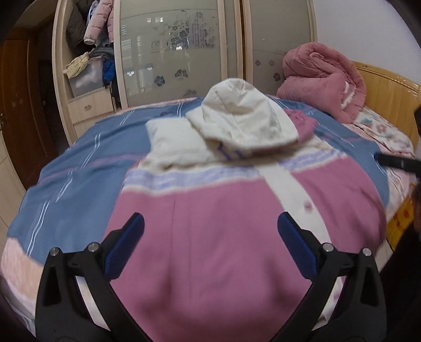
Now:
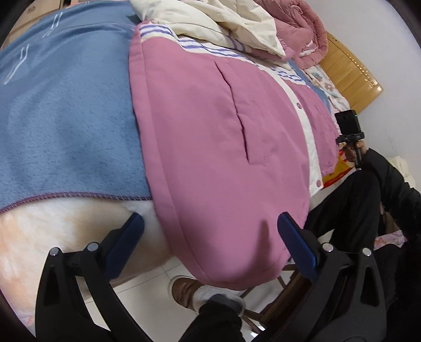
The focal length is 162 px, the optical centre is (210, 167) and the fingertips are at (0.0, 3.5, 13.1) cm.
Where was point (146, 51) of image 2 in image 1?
[116, 208]
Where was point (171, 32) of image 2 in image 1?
[147, 175]
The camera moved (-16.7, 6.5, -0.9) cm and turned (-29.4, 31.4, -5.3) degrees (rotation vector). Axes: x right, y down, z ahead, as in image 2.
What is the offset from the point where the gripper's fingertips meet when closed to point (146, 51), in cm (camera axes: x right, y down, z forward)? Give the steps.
Same point in image 1: (116, 208)
Lens distortion: too large to triangulate
Depth by eye ~ 11.5 cm
Right of the camera ~ -6.1 cm
Down from the camera ~ -11.0 cm
From the fingertips = (right, down, depth) - fingertips = (-6.1, -11.0, 11.5) - (0.0, 3.5, 13.1) = (-6.1, -14.5, -1.6) cm
Between the fingers? no
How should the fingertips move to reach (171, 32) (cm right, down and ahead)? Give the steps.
Same point in image 1: (147, 175)
Lens distortion: large, but it has little effect on this depth
With the camera's turn undone = (147, 175) rotated by (29.4, -31.4, 5.3) degrees = (-30, 41)
Disparity in x = -30 - 171 = -201 px
Pixels from centre = -30 - 210 = -240 px
Depth = (focal length * move right - pixels from centre * move ahead) / disparity = (162 * (-16.7) - (-240) * (-0.9)) / (-201) = (-2705.4 - 216) / (-201) = -2921.4 / (-201) = 14.5 cm
Right of the camera ~ -4.9 cm
Down from the camera ~ -16.9 cm
From the fingertips = (right, down, depth) - fingertips = (-4.9, -16.9, 14.5) - (0.0, 3.5, 13.1) = (-4.9, -20.4, 1.4) cm
Between the fingers? no
